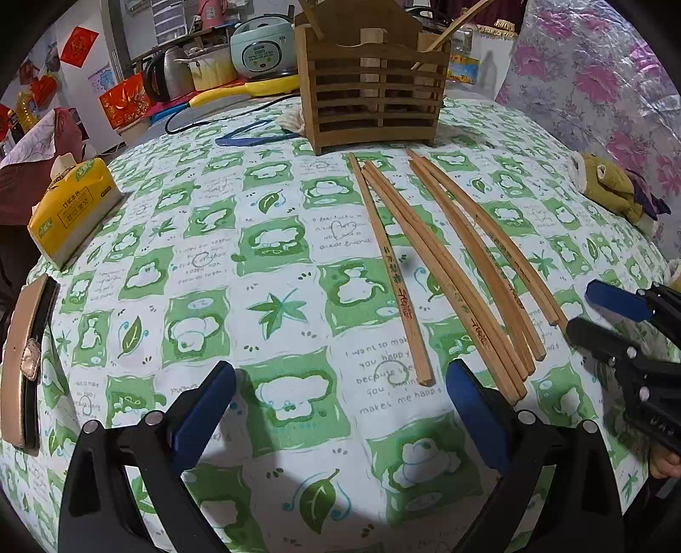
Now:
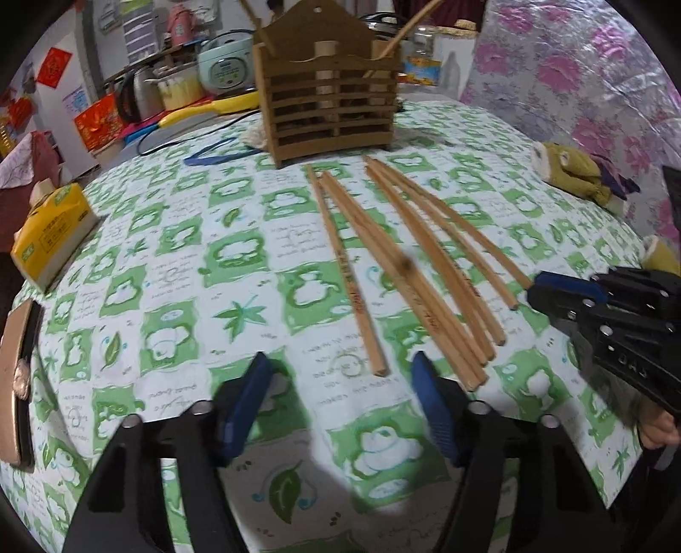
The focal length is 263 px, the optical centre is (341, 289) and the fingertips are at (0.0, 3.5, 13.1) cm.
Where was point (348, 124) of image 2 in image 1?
[393, 115]
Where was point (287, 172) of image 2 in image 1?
[328, 159]
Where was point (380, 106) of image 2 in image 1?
[426, 100]
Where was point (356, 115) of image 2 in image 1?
[400, 107]
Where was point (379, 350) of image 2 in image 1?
[425, 358]
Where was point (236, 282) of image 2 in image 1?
[274, 273]
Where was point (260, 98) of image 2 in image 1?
[301, 81]
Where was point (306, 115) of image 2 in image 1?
[349, 103]
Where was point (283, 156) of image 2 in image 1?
[323, 143]
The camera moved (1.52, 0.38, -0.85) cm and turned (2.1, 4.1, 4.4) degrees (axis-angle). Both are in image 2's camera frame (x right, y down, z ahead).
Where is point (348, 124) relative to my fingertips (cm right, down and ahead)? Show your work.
Same point in image 1: (393, 115)
Lens distortion: too large to triangulate
Estimated depth: about 23.8 cm
Right of the camera: about 0.7 cm
Down from the camera: about -17.5 cm
From the fingertips = (right, down, depth) - fingertips = (0.7, -17.5, 23.8) - (0.0, 3.5, 13.1) = (0.7, -21.0, 10.7) cm
Between the fingers? no
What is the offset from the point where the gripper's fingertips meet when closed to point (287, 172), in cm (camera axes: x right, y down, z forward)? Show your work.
Same point in image 1: (328, 159)
Lens distortion: too large to triangulate
Estimated depth: about 23.9 cm
Right of the camera: about -5.4 cm
Down from the camera: about -11.7 cm
From the fingertips = (right, down, depth) - fingertips = (-5.4, -11.7, 23.9) - (0.0, 3.5, 13.1) = (-5.4, -15.2, 10.8) cm
Between the fingers? no
